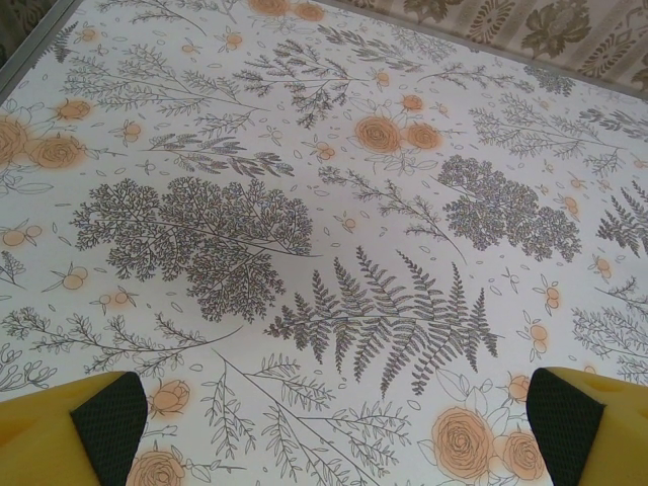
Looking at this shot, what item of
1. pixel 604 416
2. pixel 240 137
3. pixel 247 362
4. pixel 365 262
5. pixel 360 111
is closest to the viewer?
pixel 604 416

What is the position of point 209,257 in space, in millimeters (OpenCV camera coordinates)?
(-78, 9, 261)

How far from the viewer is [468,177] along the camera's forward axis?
1.098ft

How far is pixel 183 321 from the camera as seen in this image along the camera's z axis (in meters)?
0.24

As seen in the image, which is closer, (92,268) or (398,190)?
(92,268)

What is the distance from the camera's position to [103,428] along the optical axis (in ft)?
0.26

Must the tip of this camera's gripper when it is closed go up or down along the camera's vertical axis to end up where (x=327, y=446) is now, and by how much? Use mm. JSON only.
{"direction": "down", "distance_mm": 82}

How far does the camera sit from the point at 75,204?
0.26 metres

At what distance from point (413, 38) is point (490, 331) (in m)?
0.30

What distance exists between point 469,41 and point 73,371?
493 millimetres

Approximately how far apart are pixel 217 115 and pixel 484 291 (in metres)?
0.25

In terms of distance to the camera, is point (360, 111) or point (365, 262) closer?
point (365, 262)

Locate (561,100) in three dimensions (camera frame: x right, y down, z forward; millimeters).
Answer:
(243, -149, 406)

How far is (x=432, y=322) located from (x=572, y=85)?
33.1cm

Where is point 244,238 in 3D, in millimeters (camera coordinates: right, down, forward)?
(-57, -4, 272)

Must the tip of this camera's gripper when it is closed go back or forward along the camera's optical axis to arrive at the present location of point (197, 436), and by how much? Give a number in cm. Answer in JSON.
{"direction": "forward", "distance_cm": 12.1}

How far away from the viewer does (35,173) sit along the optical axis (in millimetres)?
264

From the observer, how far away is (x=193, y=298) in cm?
24.7

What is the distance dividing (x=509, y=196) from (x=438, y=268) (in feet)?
0.34

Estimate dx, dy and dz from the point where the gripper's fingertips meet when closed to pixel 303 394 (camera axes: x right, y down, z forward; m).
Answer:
(-0.016, 0.056, 0.141)

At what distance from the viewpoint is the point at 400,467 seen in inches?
8.93

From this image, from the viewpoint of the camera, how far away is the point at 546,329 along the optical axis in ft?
0.93

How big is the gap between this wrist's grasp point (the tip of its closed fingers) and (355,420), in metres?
0.16

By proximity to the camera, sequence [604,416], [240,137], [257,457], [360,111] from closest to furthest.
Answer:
[604,416] < [257,457] < [240,137] < [360,111]

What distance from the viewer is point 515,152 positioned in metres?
0.36

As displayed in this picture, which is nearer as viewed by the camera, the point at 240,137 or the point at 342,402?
the point at 342,402

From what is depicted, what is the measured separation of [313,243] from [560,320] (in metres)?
0.19
